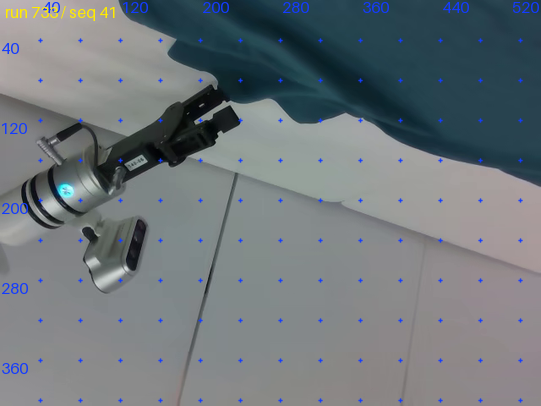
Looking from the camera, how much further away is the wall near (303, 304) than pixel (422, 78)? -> 43.9 cm
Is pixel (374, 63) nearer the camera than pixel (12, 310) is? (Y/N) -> Y
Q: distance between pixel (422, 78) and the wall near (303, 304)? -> 52.4 cm
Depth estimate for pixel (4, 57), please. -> 61.1 cm
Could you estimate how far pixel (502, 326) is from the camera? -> 99.3 cm
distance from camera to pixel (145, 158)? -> 50.1 cm
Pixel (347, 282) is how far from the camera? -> 90.1 cm
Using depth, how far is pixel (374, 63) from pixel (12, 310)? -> 60.3 cm
